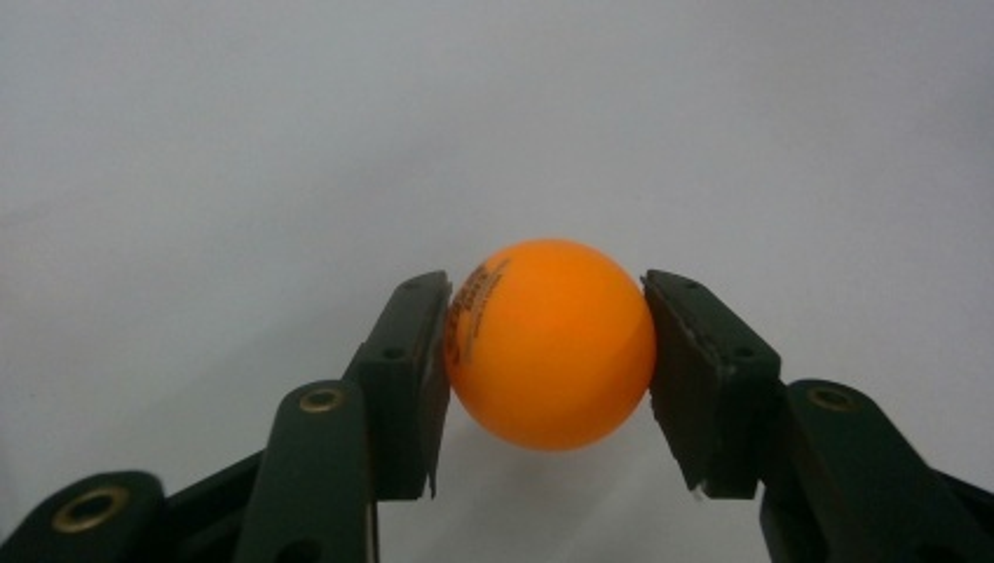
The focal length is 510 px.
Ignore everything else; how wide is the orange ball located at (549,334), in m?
0.033
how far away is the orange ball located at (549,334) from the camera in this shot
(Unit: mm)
70
